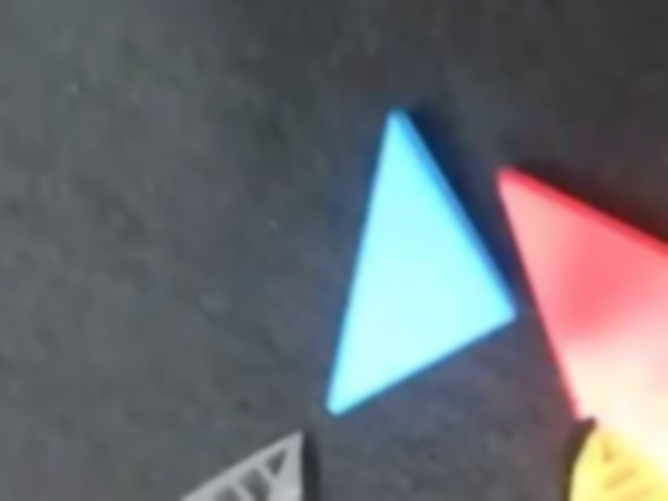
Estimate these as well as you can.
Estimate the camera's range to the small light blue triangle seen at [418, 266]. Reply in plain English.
The camera is 148 mm from the small light blue triangle seen at [418, 266].
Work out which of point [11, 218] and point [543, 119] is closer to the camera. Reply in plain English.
Point [543, 119] is nearer the lens.
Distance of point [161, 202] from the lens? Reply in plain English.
I'd say 162 mm.
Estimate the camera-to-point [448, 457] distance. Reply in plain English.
It's roughly 162 mm from the lens.
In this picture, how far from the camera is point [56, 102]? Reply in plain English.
Somewhere near 162 mm.
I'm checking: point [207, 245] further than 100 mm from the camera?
yes
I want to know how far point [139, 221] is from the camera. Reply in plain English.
164 mm.
